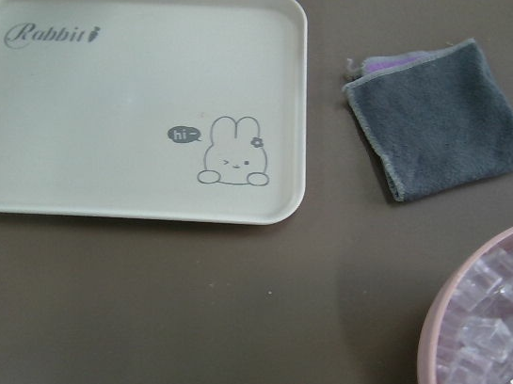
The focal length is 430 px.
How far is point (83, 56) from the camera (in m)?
0.40
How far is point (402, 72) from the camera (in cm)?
38.0
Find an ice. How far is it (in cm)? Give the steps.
Pixel: (487, 335)
Endpoints: (465, 322), (512, 348)
Span in pixels = √((512 − 465)² + (348 − 322)²) = 54 px
Physical span ≈ 3.3 cm
Depth = focal length × physical span ÷ span in pixels = 430 × 3.3 ÷ 54 = 26.3 cm
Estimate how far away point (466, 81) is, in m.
0.38
